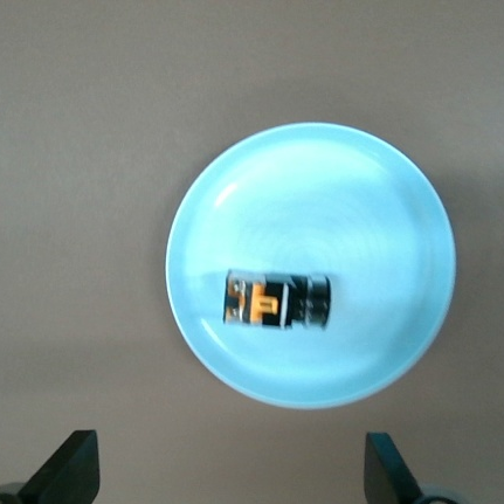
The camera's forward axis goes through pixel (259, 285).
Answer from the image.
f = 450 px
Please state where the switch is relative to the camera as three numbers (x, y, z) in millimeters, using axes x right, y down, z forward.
[10, 9, 275]

